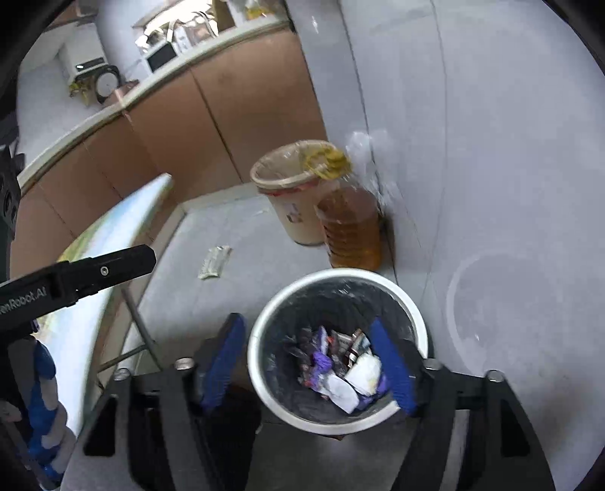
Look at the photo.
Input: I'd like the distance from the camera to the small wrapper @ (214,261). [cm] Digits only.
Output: 86.8
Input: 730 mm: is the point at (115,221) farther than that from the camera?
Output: nope
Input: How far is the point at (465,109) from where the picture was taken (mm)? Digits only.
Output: 108
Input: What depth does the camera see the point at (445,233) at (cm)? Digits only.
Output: 21.1
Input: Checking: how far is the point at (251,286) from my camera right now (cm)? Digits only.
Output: 74.9
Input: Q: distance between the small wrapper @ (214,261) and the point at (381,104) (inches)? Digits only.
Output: 30.7
